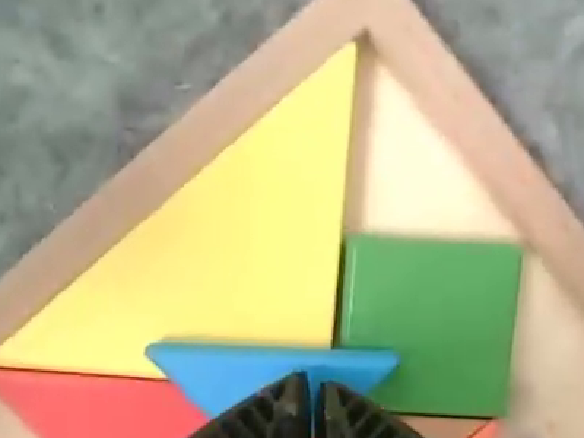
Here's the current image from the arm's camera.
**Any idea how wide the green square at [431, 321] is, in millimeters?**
36 mm

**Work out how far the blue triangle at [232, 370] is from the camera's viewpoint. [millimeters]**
136 mm

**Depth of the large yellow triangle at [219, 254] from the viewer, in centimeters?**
13.8 cm

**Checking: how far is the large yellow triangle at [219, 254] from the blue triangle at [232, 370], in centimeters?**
2.4 cm

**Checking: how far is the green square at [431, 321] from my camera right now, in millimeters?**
136 mm

